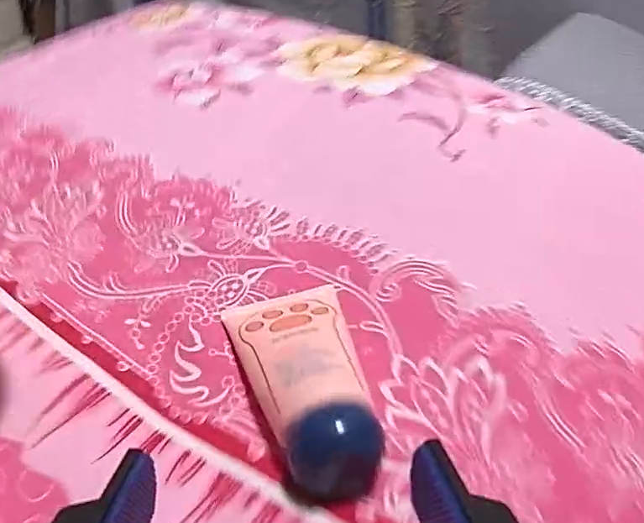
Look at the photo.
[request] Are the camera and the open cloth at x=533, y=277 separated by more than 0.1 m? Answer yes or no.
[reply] yes
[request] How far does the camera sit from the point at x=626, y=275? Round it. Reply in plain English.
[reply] The image puts the point at x=626, y=275 at a depth of 0.25 m.
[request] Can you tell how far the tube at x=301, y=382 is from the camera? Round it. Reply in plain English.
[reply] From the viewpoint of this photo, the tube at x=301, y=382 is 0.17 m away.
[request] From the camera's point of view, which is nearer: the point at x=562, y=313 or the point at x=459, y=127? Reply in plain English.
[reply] Comparing how far the point at x=562, y=313 and the point at x=459, y=127 are from the camera, the nearer is the point at x=562, y=313.
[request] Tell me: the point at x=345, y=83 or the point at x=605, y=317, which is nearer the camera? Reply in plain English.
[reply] Of the point at x=345, y=83 and the point at x=605, y=317, nearest the camera position is the point at x=605, y=317.
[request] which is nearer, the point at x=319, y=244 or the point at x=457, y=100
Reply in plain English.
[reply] Between the point at x=319, y=244 and the point at x=457, y=100, the lens is nearest to the point at x=319, y=244.
